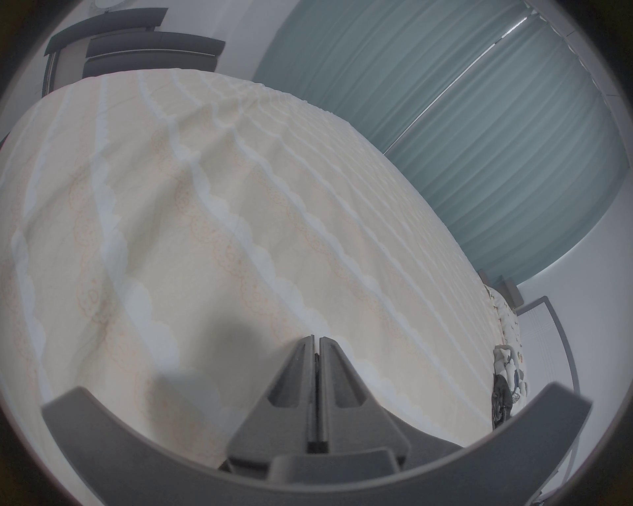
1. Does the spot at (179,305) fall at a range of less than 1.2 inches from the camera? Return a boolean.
false
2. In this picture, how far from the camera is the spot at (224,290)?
That's 3.6 inches.
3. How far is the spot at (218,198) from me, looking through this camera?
Somewhere near 4.8 inches.
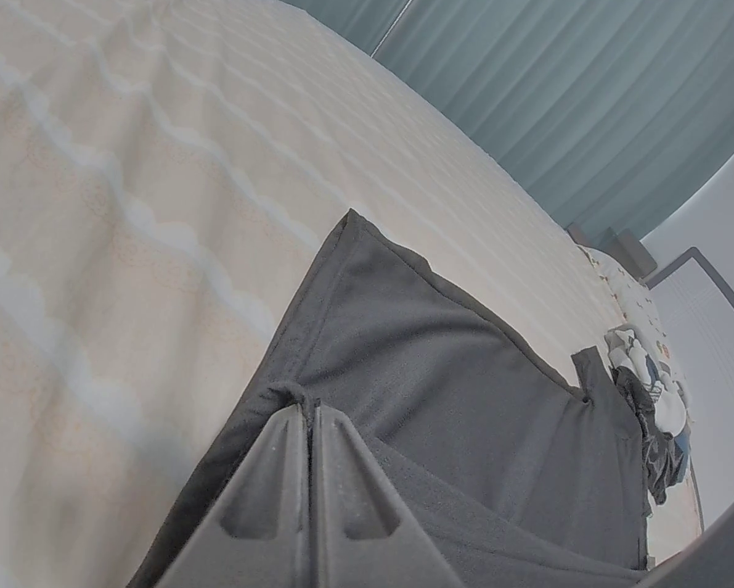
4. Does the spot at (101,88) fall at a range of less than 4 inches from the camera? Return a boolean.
false
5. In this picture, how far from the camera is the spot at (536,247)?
That's 26.4 inches.
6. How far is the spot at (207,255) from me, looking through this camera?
Somewhere near 5.9 inches.
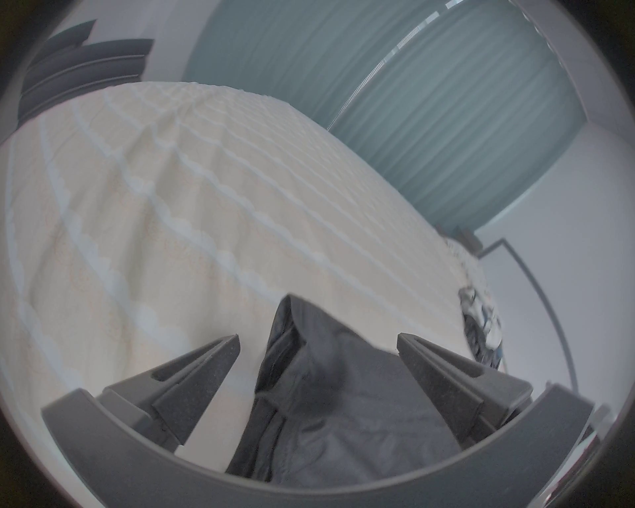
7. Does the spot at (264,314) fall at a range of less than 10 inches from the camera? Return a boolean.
true
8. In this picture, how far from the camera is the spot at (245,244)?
That's 6.5 inches.
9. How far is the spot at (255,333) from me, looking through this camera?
Somewhere near 4.9 inches.
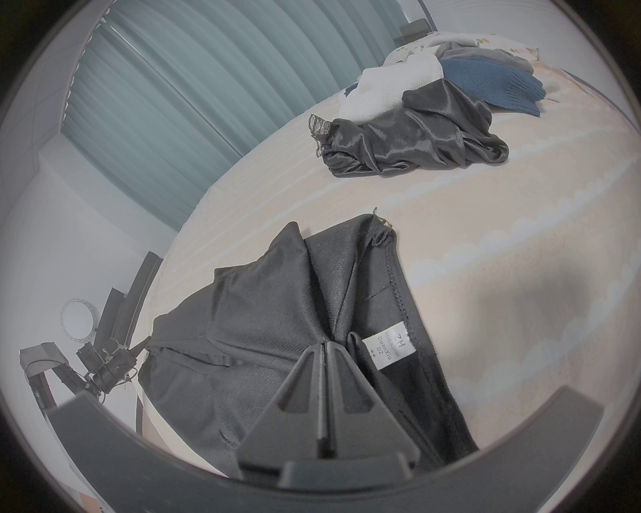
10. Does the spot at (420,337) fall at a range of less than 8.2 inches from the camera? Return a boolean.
true
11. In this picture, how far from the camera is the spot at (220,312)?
That's 7.3 inches.
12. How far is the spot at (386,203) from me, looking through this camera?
Somewhere near 6.2 inches.
